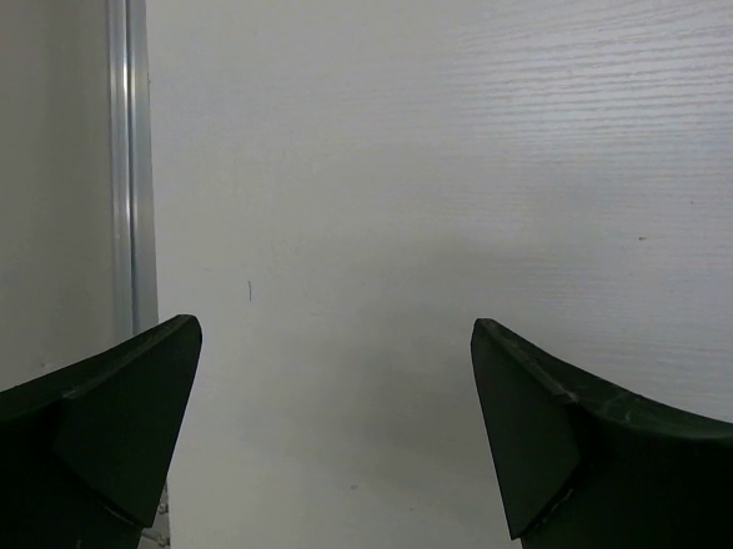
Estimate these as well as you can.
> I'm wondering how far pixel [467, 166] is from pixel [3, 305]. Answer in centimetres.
33.3 cm
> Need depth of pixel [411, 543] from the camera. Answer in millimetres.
299 mm
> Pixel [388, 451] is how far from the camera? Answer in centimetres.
29.8 cm
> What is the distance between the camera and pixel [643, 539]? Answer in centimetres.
6.7 cm
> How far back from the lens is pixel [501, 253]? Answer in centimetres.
26.1 cm
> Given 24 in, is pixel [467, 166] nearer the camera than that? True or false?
true
